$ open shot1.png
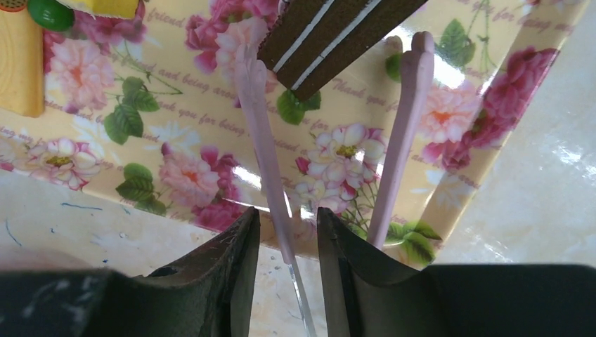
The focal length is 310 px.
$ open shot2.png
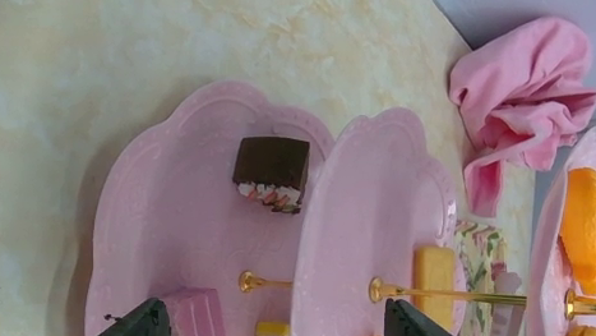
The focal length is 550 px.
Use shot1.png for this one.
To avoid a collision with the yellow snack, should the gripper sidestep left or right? right
